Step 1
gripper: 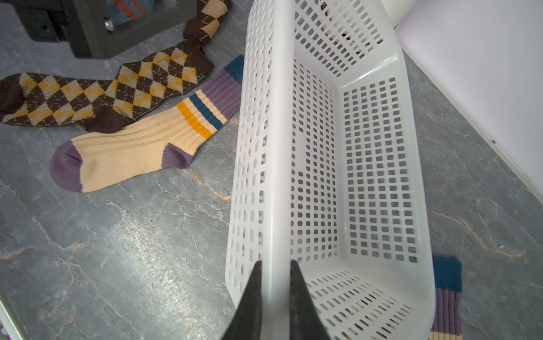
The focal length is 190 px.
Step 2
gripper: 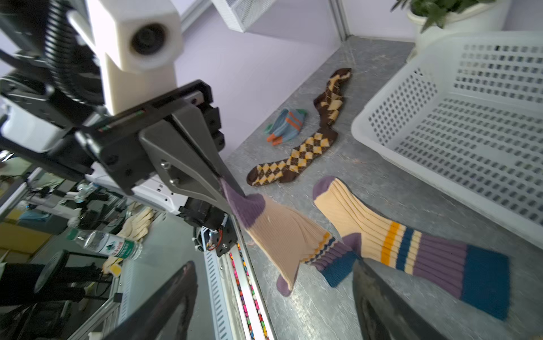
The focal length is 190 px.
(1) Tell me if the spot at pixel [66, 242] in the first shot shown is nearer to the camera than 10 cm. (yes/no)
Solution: no
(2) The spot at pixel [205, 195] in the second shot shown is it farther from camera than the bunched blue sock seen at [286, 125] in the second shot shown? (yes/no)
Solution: no
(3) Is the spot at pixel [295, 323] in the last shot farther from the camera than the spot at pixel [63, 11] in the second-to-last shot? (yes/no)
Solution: yes
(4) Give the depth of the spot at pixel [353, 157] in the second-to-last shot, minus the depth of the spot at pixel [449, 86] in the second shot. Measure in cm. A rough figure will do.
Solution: -13 cm
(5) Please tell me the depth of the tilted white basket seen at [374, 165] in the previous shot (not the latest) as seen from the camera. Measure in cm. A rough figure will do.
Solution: 25 cm
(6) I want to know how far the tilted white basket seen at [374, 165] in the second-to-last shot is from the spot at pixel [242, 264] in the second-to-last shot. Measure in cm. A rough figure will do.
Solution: 20 cm
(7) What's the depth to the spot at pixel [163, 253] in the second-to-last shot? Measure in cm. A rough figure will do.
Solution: 26 cm
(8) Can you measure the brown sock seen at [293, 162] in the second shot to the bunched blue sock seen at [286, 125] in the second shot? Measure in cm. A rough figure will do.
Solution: 11 cm
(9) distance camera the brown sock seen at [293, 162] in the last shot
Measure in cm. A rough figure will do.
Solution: 54 cm
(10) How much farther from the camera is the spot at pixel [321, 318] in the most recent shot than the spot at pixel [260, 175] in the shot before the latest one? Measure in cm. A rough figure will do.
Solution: 22 cm
